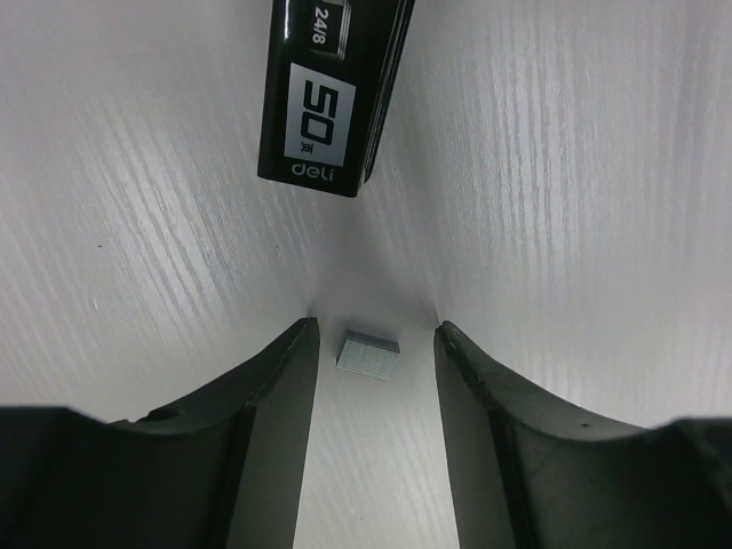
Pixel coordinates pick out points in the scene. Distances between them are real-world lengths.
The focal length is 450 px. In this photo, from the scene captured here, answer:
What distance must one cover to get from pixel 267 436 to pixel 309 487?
113mm

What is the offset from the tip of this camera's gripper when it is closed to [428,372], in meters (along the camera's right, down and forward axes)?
(0.019, 0.016, 0.011)

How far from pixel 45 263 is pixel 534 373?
0.169 m

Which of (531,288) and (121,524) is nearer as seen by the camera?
(121,524)

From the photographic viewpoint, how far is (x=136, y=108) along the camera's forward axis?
0.123 meters

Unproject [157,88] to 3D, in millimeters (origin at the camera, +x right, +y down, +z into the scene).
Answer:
(-59, -51, 121)

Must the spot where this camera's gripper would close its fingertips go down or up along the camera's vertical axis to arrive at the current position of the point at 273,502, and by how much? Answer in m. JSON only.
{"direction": "down", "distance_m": 0.026}

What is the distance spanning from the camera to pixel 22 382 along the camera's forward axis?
15.4 cm

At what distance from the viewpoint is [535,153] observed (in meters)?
0.133

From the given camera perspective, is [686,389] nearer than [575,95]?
No

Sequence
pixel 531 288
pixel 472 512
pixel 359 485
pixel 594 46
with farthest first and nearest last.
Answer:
1. pixel 359 485
2. pixel 531 288
3. pixel 594 46
4. pixel 472 512

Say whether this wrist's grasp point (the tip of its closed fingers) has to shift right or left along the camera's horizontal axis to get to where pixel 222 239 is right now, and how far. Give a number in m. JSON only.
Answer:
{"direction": "left", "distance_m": 0.047}

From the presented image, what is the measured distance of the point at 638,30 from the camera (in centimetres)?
12.2

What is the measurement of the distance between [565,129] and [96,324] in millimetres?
161

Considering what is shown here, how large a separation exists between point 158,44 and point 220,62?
1.6 cm

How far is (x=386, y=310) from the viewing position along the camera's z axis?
151 mm

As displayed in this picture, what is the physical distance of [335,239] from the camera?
0.140m

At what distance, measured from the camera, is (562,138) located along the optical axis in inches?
5.20

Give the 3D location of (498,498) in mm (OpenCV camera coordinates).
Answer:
(20, 35, 70)

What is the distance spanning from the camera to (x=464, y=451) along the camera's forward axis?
0.315 ft

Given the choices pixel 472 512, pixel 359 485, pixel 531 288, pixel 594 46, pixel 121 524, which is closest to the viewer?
pixel 121 524

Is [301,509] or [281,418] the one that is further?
[301,509]

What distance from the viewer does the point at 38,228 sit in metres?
0.134

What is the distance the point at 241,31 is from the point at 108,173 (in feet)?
0.185

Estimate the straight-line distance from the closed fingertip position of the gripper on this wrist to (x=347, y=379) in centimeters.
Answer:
2.3

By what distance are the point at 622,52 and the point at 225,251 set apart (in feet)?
0.424

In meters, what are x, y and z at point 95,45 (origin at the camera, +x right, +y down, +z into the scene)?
(-0.073, -0.061, 0.117)
